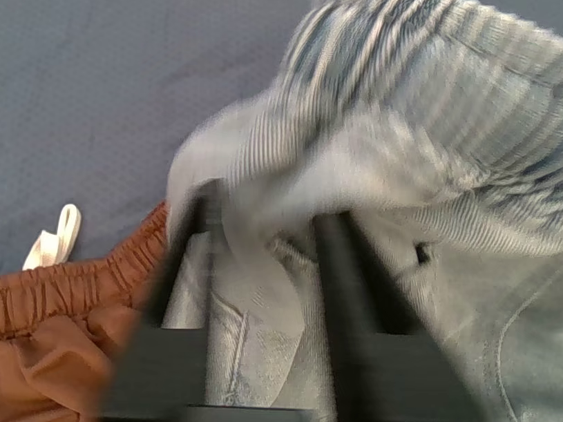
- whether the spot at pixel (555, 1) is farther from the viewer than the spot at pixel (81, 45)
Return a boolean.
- True
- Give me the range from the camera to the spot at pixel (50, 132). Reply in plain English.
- About 381 millimeters.
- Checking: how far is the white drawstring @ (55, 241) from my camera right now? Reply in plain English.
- I'd estimate 314 millimeters.
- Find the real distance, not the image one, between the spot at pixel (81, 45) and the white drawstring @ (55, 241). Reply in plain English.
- Close to 228 millimeters.
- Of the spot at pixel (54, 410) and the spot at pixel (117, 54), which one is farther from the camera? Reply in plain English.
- The spot at pixel (117, 54).
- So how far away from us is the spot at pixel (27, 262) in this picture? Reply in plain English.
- That's 304 millimeters.
